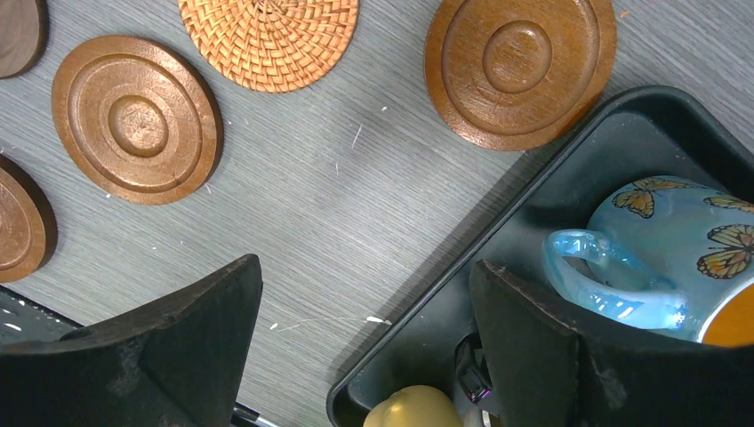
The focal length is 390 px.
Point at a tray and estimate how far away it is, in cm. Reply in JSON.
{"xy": [543, 223], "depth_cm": 27.1}
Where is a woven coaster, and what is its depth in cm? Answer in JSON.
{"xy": [268, 36], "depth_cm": 23.2}
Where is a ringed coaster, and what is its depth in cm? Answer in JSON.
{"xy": [135, 118], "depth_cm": 25.2}
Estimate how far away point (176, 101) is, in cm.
24.4
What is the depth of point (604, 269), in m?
0.240
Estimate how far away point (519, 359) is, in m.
0.101
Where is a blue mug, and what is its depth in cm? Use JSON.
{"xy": [667, 231], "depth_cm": 19.9}
